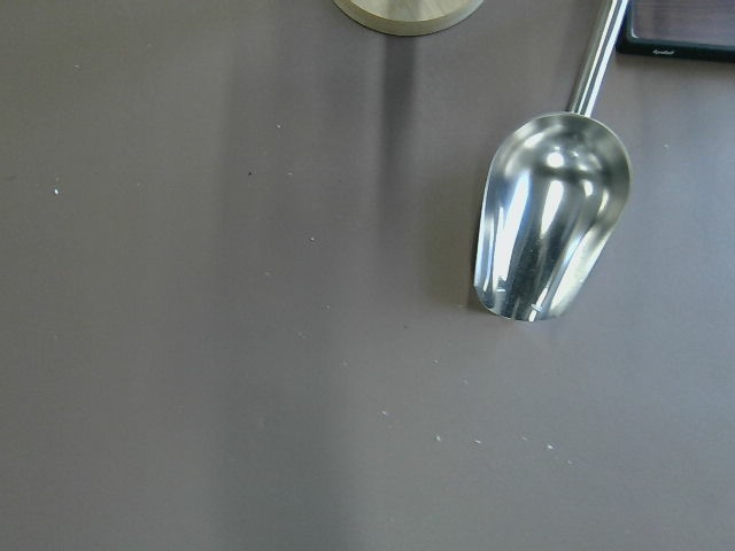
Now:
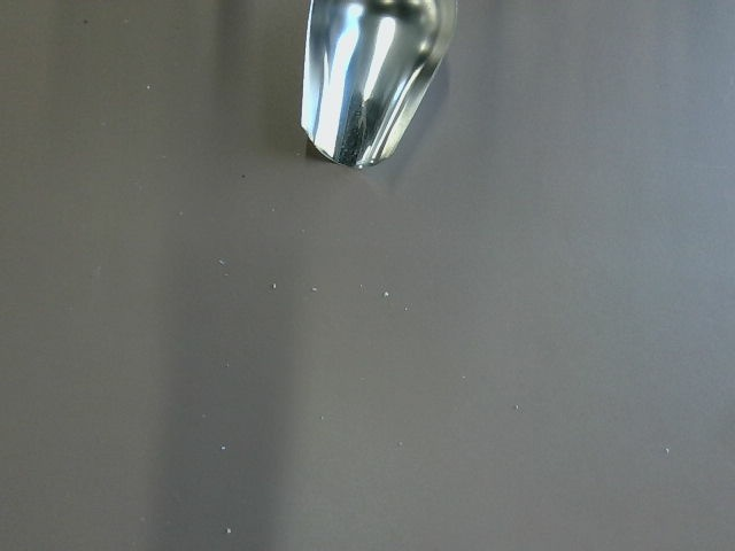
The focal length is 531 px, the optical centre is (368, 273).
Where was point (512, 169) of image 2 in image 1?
[670, 323]
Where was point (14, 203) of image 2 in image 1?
[176, 350]
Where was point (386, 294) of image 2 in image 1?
[549, 447]
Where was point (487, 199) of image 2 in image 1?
[647, 352]
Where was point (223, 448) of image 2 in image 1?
out of view
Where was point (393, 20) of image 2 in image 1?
[560, 183]
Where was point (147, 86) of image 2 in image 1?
[310, 235]
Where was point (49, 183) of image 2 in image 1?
[212, 330]
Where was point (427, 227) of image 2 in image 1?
[589, 380]
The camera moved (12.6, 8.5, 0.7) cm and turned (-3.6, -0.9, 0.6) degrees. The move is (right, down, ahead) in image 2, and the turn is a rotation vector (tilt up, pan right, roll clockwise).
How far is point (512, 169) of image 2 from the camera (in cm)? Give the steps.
In image 1: (670, 323)
Lens distortion: small
Without the rotation = (670, 323) rotated by (3.6, 0.9, -0.6) degrees = (680, 287)
Disparity in x = 680 − 512 = 168 px
Pixels from centre = 680 − 368 = 312 px
Depth = (focal length × move right − pixels from centre × move ahead) / disparity = (531 × 12.6 − 312 × 0.7) / 168 = (6690.6 − 218.4) / 168 = 6472.2 / 168 = 38.5 cm
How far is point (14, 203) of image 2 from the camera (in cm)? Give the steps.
In image 1: (176, 350)
Lens distortion: small
Without the rotation = (176, 350) rotated by (3.6, 0.9, -0.6) degrees = (187, 318)
Disparity in x = 187 − 14 = 173 px
Pixels from centre = 187 − 368 = -181 px
Depth = (focal length × move right − pixels from centre × move ahead) / disparity = (531 × 12.6 − (-181) × 0.7) / 173 = (6690.6 − (-126.7)) / 173 = 6817.3 / 173 = 39.4 cm
